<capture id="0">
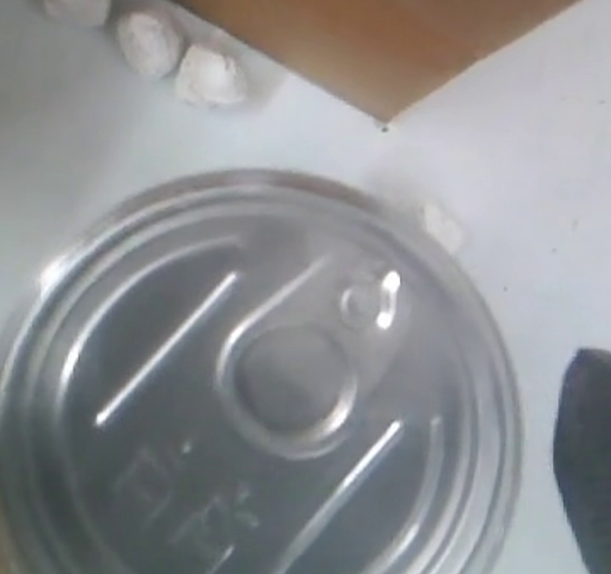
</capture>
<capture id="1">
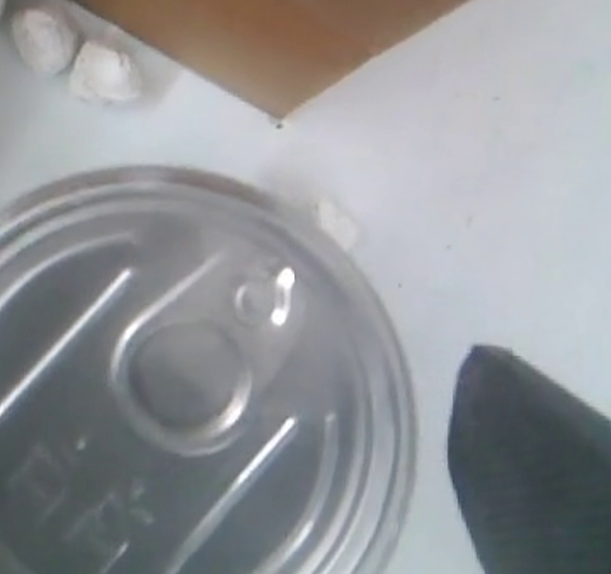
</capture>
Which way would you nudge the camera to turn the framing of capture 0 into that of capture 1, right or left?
right
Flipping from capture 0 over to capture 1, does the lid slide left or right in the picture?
left
